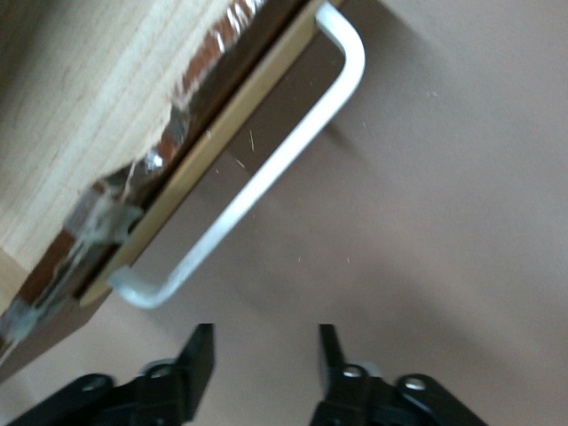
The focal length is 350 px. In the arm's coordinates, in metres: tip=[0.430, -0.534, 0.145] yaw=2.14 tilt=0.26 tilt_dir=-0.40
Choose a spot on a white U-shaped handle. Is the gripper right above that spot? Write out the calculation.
White U-shaped handle: at (143, 293)
Spot straight below the gripper: (312, 246)
Gap right in the image ≈ -0.066 m
Gap up in the image ≈ 0.020 m (measured parallel to the ground, though from here the point appears below the landing spot)
Image right, in the arm's axes = (cos(yaw), sin(yaw)) = (cos(2.14), sin(2.14)) = (-0.539, 0.842)
Image up, in the arm's axes = (-sin(yaw), cos(yaw)) = (-0.842, -0.539)
Move = gap right × image right + gap up × image up = -0.066 × (-0.539, 0.842) + 0.020 × (-0.842, -0.539) = (0.019, -0.066) m
New position = tip + move = (0.430, -0.534) + (0.019, -0.066) = (0.449, -0.600) m
Length of the move = √(0.019² + (-0.066)²) = 0.069 m
Lined up (within 0.02 m)? 0.069 ≥ 0.02, so no
